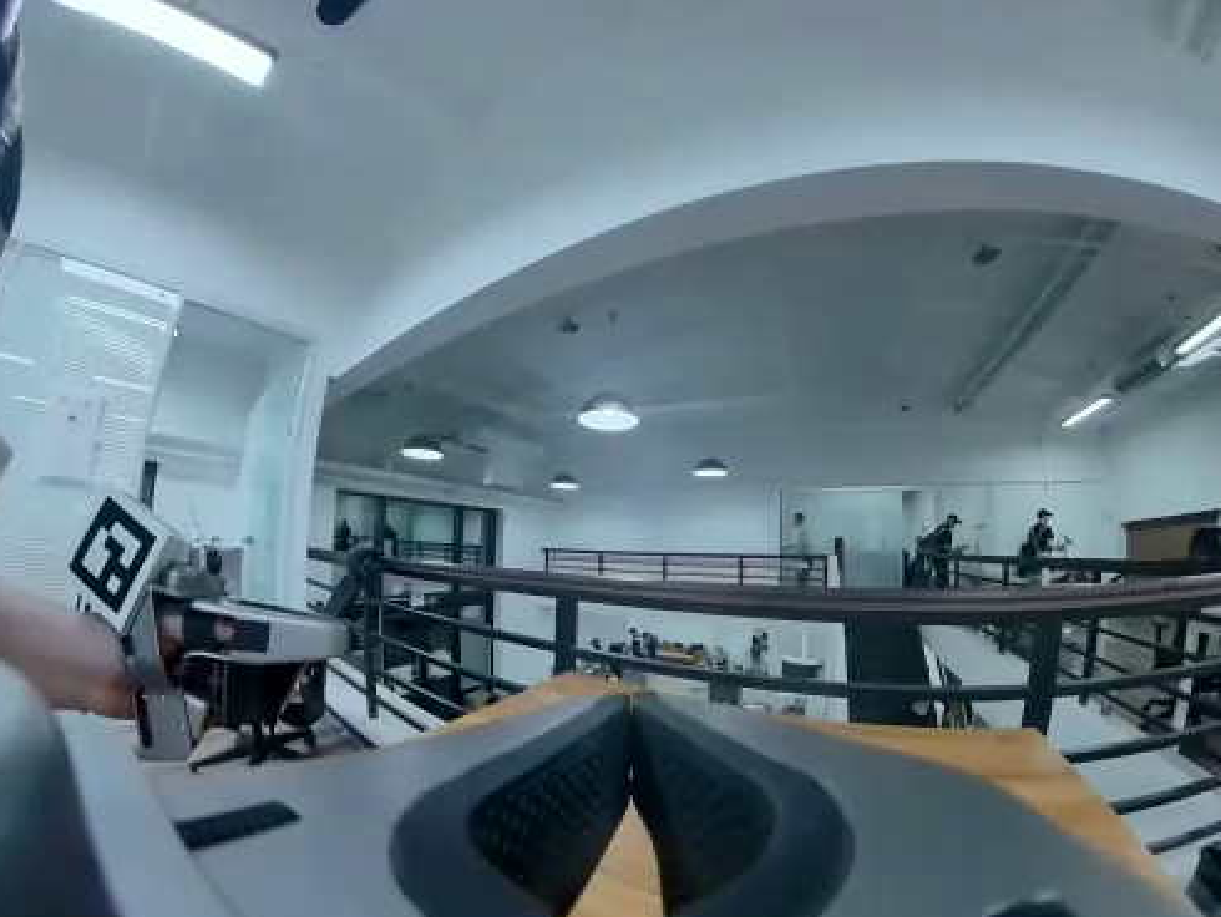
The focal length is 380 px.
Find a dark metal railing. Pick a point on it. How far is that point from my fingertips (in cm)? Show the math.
Where the fingertips would meet: pixel (607, 690), depth ≈ 10.7 cm
Dark metal railing: pixel (636, 566), depth ≈ 688.7 cm
Ahead = object depth − fingertip depth = 688.7 − 10.7 = 678.0 cm
Right of the fingertips ≈ 10.8 cm
Down from the fingertips ≈ 93.9 cm
Distance = √(ahead² + right² + down²) = √(678.0² + 10.8² + 93.9²) = 684.6 cm
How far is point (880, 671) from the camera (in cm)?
424.6
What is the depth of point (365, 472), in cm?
469.4
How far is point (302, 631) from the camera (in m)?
0.184
